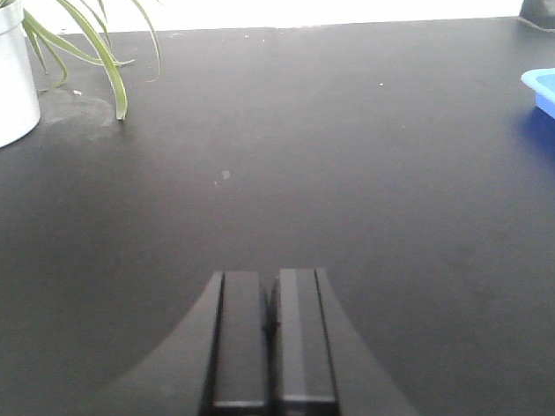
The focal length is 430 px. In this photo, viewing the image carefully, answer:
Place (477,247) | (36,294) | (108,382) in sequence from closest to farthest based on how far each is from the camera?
(108,382) < (36,294) < (477,247)

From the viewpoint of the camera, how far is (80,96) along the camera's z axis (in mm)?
556

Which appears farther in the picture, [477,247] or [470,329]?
[477,247]

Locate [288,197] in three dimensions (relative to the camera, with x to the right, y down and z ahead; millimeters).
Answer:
(10, -9, 376)

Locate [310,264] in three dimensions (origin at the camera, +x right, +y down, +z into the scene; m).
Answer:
(0.024, 0.041, 0.312)

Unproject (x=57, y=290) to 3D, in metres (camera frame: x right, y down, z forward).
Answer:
(-0.151, 0.057, 0.299)

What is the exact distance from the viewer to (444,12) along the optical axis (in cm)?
79.6

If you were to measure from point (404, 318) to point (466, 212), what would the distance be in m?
0.125

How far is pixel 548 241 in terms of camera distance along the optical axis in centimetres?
32.7

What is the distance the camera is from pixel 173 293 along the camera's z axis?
0.295m

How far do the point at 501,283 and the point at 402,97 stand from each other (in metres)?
0.296

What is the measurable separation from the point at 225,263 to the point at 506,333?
0.184m

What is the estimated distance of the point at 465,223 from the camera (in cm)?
34.4

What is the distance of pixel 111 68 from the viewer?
0.492m

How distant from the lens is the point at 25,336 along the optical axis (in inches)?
10.64

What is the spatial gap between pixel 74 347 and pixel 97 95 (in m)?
0.391

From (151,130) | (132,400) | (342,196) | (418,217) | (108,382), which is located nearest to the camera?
(132,400)

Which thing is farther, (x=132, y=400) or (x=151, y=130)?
(x=151, y=130)

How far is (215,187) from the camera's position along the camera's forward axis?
0.391 metres

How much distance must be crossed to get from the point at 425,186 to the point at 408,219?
51mm

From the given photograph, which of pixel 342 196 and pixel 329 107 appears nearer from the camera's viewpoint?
pixel 342 196

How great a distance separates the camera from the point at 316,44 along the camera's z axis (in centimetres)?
68.8

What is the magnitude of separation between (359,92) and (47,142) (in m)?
0.368
